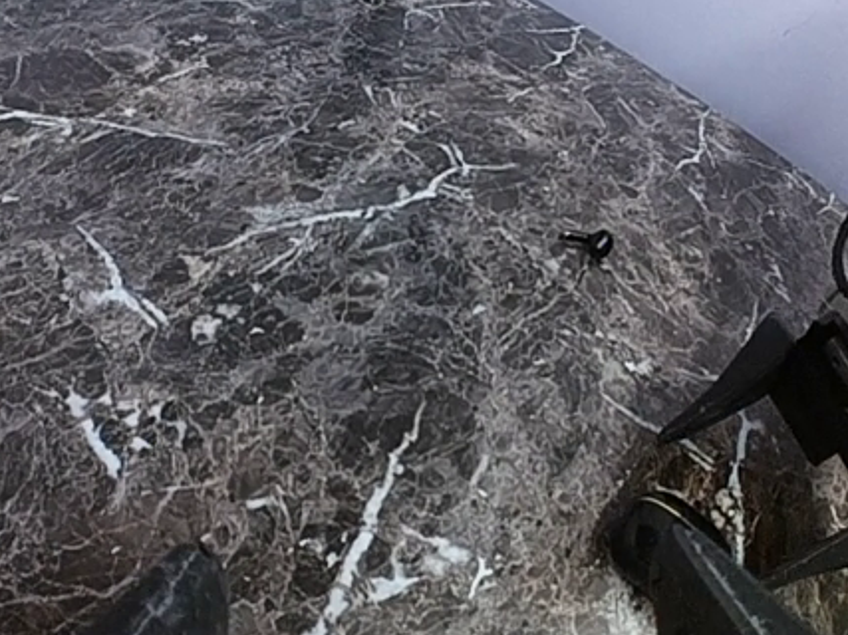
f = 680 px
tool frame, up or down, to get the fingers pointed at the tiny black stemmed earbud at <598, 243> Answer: The gripper should go down.
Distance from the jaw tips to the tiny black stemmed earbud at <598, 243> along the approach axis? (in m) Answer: That'd be 0.304 m.
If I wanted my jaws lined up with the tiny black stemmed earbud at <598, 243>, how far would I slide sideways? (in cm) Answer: From here, 10.0 cm to the right.
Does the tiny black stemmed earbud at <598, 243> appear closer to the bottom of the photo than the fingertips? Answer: No.
